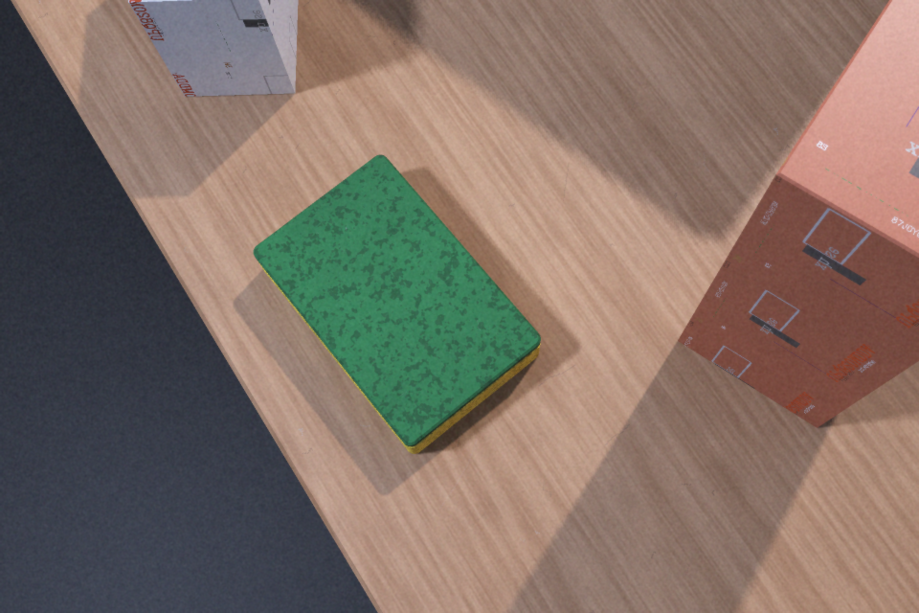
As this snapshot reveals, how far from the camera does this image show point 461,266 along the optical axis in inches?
19.18

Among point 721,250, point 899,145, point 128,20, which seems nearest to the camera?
point 899,145

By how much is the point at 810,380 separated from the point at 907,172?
14.3cm

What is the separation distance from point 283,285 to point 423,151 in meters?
0.098

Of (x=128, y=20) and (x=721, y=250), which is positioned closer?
(x=721, y=250)

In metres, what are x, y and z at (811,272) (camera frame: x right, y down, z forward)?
(0.113, -0.011, 0.359)

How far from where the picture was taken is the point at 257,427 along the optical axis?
53.99 inches

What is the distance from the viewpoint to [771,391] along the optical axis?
18.98 inches

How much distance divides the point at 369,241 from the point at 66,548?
3.286 ft

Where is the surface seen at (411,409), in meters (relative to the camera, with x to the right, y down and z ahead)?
(-0.020, 0.043, 0.471)

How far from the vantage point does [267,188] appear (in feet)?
1.738

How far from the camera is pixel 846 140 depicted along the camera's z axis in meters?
0.320

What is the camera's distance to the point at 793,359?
43.4 cm

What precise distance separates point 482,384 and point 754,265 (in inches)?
5.38

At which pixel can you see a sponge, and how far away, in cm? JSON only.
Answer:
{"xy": [398, 303], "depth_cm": 48.4}

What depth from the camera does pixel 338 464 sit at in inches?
19.36

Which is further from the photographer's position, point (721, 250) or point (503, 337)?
point (721, 250)

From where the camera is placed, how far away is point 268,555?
1.328m
